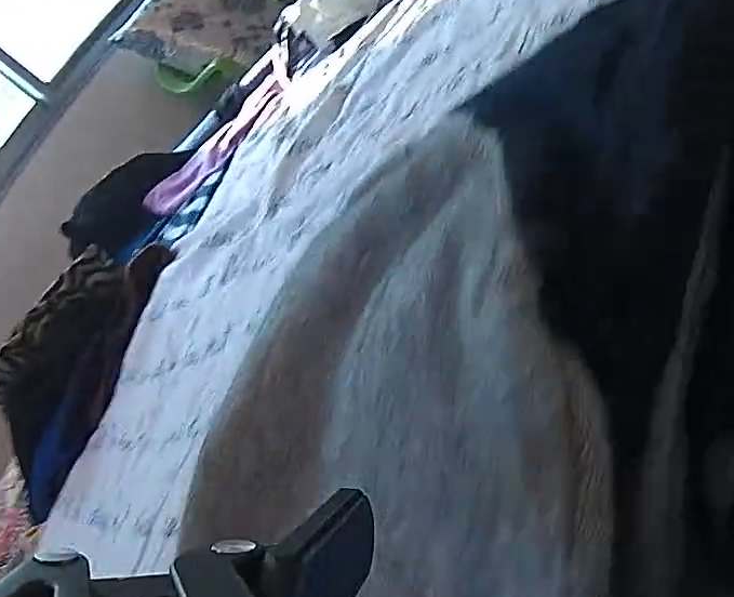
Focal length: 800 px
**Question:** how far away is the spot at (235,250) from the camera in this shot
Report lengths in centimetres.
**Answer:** ~62.0 centimetres

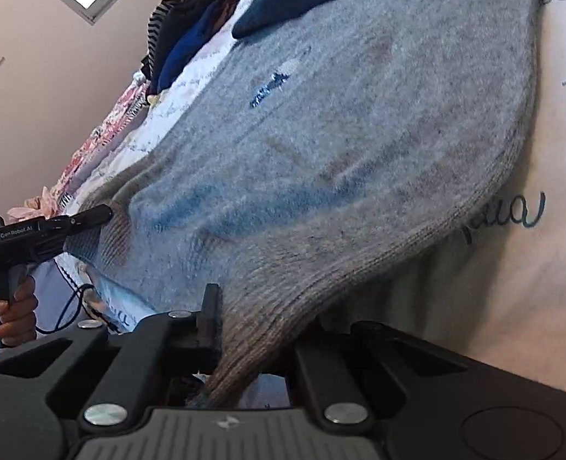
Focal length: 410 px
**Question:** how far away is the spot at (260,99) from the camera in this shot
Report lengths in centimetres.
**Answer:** ~34.1 centimetres

